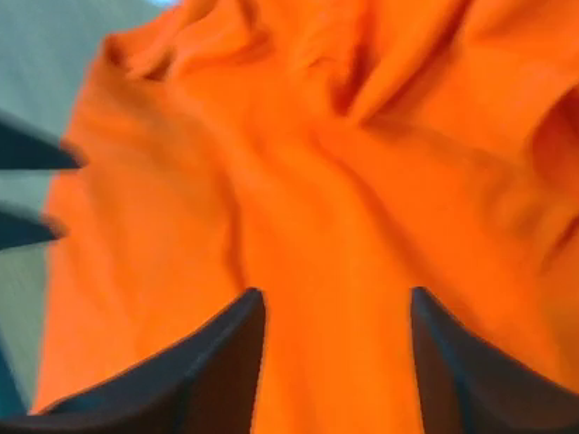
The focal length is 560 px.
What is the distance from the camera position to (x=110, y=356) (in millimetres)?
388

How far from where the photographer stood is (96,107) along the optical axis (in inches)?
14.90

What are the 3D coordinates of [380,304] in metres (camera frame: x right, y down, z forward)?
(0.041, 0.039, 0.245)

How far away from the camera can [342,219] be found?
0.258 metres

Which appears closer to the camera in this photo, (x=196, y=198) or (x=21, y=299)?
(x=196, y=198)

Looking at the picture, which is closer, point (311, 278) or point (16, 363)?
point (311, 278)

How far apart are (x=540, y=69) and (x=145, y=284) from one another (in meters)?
0.271

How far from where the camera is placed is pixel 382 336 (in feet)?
0.805

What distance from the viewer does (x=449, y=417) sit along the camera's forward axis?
0.284 ft

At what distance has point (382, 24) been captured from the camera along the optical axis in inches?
8.98

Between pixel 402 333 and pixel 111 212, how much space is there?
223mm

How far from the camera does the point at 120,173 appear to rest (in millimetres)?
371

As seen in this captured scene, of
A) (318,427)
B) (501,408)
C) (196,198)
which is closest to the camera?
(501,408)

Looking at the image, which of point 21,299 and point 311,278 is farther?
point 21,299

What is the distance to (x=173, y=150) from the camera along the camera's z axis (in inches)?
13.39

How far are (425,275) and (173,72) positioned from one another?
161 millimetres

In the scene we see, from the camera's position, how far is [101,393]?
0.085m

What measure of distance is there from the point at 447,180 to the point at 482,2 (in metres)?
0.077

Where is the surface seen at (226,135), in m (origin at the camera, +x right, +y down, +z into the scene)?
(-0.030, -0.040, 0.280)

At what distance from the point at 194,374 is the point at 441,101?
162 millimetres

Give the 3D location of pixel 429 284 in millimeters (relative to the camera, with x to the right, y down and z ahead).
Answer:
(60, 29, 232)

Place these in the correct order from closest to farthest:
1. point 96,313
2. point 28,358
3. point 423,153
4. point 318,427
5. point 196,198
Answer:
point 423,153 → point 318,427 → point 196,198 → point 96,313 → point 28,358

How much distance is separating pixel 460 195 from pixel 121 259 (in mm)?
236
